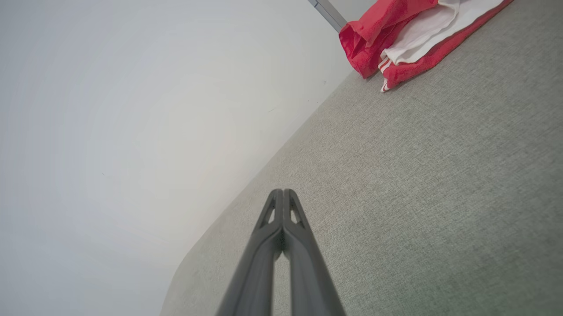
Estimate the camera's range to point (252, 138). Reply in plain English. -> The distance between the lens and point (252, 138) is 65.2 centimetres.
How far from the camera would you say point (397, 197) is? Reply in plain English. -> From the viewpoint of this photo, point (397, 197) is 17.4 centimetres away.
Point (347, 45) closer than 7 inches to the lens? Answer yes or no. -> no
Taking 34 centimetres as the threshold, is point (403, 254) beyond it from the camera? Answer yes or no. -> no
